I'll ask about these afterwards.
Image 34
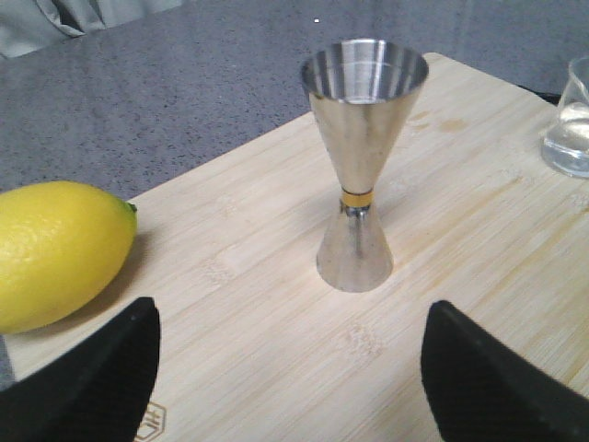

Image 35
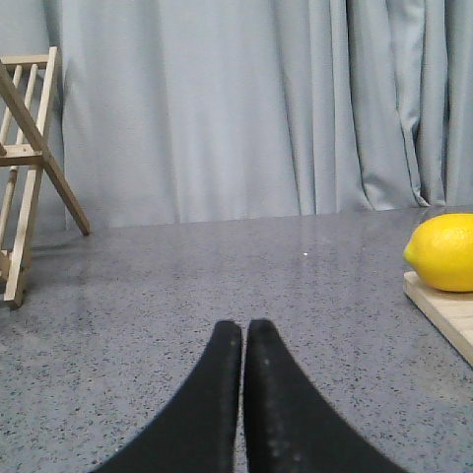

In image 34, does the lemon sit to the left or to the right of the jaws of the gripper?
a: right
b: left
b
